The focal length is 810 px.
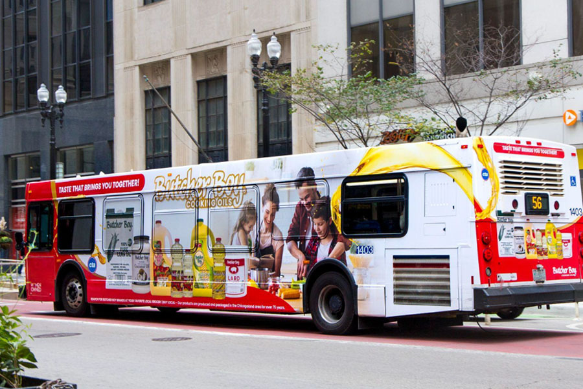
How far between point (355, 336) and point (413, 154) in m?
3.13

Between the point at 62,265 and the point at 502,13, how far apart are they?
14.5 meters

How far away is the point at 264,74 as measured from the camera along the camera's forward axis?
22.5 metres

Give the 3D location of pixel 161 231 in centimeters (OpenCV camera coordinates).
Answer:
(-266, 76, 1658)

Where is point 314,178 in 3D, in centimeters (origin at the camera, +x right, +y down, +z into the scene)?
(39, -27, 1380)

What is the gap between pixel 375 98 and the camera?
2266 centimetres

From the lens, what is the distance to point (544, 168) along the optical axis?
12797mm

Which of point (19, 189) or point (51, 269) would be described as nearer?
point (51, 269)

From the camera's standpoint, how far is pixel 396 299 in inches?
488

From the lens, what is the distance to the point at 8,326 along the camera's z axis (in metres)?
5.96

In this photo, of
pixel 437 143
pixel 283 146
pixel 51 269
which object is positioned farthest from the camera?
pixel 283 146

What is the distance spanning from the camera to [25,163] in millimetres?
45719

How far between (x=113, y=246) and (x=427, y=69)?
35.9 feet

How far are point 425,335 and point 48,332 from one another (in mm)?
6930

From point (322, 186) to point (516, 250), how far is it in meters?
3.40

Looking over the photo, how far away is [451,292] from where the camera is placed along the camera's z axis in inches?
461

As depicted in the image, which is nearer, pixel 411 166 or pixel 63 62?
pixel 411 166

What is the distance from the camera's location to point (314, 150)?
1129 inches

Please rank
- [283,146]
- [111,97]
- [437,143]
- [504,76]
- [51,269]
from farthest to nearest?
[111,97], [283,146], [504,76], [51,269], [437,143]

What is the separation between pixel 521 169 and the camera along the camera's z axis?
12.4m

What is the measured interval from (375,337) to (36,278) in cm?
979

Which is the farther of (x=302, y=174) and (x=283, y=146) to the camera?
(x=283, y=146)

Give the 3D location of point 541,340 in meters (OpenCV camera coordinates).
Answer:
(3.73, 2.18, 12.09)
